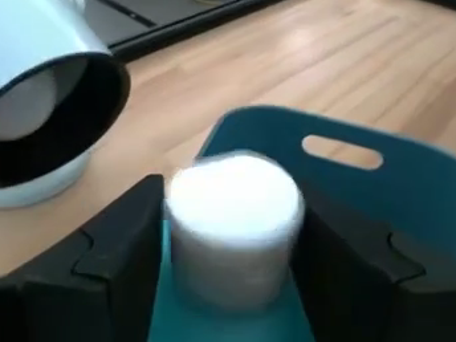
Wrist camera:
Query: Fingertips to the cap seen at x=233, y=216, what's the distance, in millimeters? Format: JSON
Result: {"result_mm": 23}
